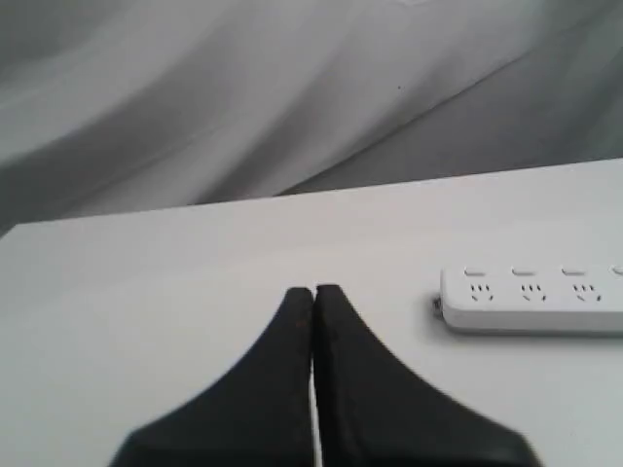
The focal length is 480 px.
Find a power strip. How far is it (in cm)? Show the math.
Location: (530, 301)
Endpoints: (531, 270), (531, 333)
Size in pixels = 333 − 270 = 63 px
True size ≈ 5.7 cm
Depth = focal length × true size ÷ size in pixels = 480 × 5.7 ÷ 63 = 43.4 cm
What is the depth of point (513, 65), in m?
1.001
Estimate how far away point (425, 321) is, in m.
0.450
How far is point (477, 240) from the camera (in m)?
0.564
